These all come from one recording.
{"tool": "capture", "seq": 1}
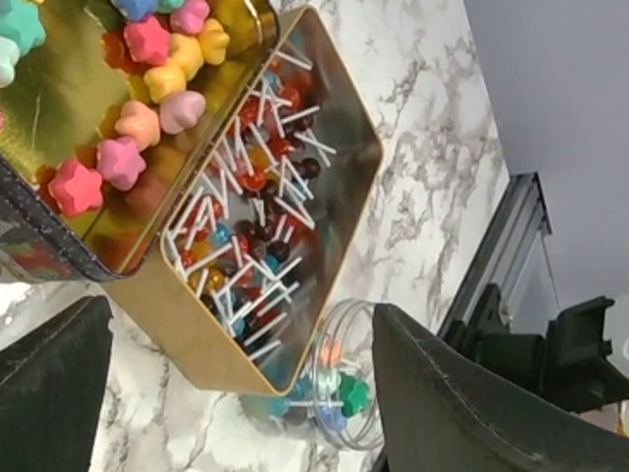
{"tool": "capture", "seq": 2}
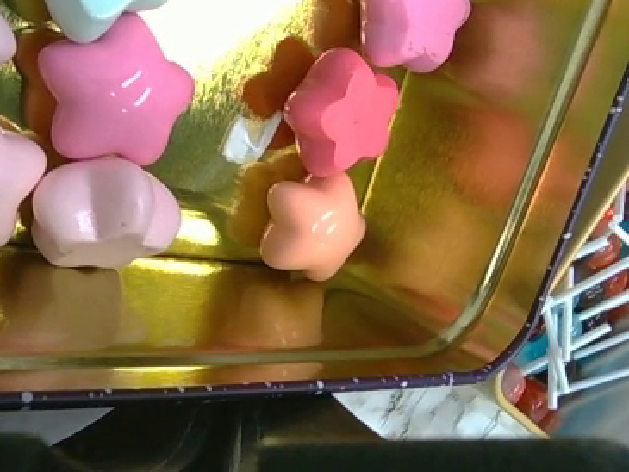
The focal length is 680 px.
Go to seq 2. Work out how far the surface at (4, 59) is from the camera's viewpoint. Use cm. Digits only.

8.5

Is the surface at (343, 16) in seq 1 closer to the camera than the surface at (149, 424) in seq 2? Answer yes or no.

No

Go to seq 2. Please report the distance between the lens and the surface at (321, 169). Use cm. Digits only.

12.3

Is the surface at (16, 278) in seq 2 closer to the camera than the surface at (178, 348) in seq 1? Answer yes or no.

Yes

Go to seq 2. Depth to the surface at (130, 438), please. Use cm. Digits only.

7.4

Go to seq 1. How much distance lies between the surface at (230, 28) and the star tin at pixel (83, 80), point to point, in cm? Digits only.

8.8

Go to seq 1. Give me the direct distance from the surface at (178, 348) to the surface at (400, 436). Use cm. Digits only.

21.7

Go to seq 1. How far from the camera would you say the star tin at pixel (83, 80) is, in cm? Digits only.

29.6

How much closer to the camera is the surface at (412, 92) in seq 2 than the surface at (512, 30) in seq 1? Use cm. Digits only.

66.6

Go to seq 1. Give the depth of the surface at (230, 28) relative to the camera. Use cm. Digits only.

34.8

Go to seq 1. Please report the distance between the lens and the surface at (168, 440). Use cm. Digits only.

32.8

